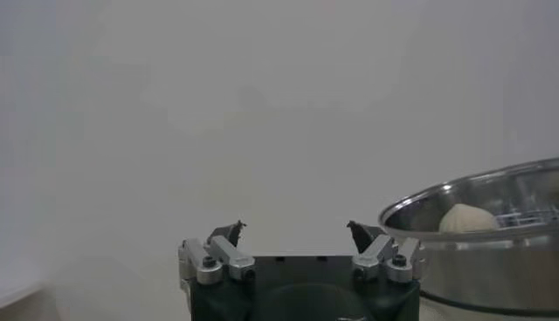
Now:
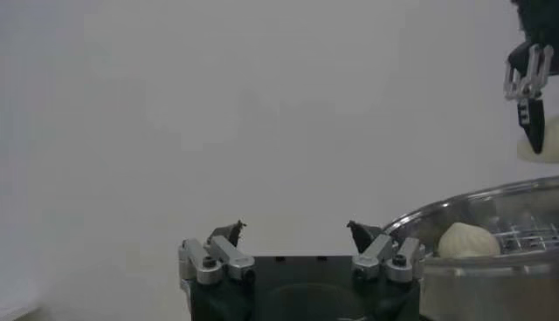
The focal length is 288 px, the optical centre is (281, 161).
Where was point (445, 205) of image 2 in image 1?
[447, 187]
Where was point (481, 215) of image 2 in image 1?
[483, 198]
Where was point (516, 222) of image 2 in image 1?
[518, 204]
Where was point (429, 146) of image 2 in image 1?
[432, 130]
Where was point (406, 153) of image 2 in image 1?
[408, 138]
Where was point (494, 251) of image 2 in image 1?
[495, 227]
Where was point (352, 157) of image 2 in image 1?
[354, 141]
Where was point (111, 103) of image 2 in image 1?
[112, 86]
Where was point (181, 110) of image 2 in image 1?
[182, 93]
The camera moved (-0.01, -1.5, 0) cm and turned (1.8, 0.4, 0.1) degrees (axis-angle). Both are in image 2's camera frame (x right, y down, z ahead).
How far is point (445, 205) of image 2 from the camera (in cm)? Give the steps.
Same point in image 1: (447, 187)
Lens distortion: small
Corrected for the turn = (447, 187) rotated by (-1.8, -0.4, -0.1) degrees = (445, 196)
Shift in y = 196 - 205 = -9 px, too small to triangulate
Estimated depth ≈ 47.5 cm
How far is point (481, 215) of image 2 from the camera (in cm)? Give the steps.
Same point in image 1: (483, 198)
Lens distortion: small
Corrected for the turn = (483, 198) rotated by (-1.8, -0.4, -0.1) degrees = (481, 207)
Shift in y = 207 - 215 = -8 px, too small to triangulate
Estimated depth ≈ 45.7 cm
